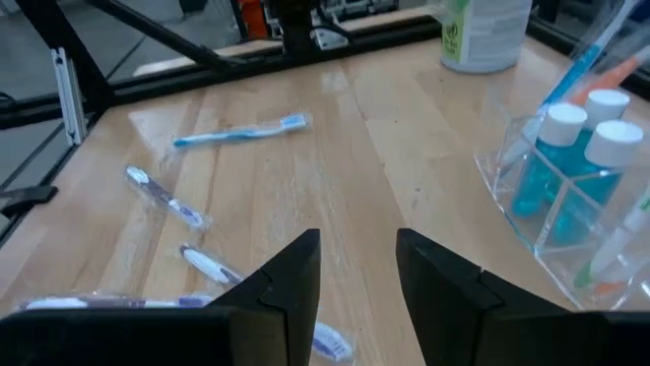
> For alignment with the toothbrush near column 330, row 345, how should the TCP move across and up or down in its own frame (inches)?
Go 0.3 inches left and 4.5 inches down.
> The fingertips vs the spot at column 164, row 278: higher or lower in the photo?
In the photo, the fingertips appear higher than the spot at column 164, row 278.
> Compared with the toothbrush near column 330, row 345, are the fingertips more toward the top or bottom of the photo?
The fingertips are nearer the top of the photo than the toothbrush near column 330, row 345.
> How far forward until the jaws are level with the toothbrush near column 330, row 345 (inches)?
2.6 inches more.
